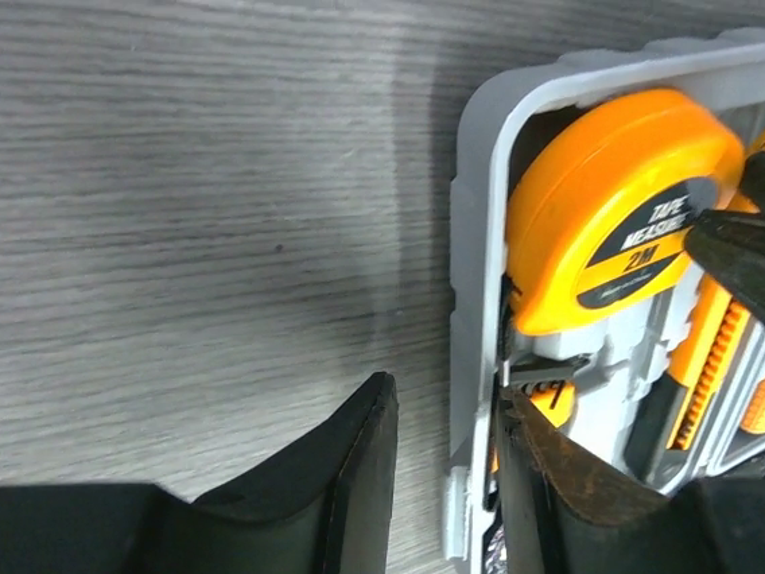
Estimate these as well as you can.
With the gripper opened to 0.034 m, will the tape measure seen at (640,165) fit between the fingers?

No

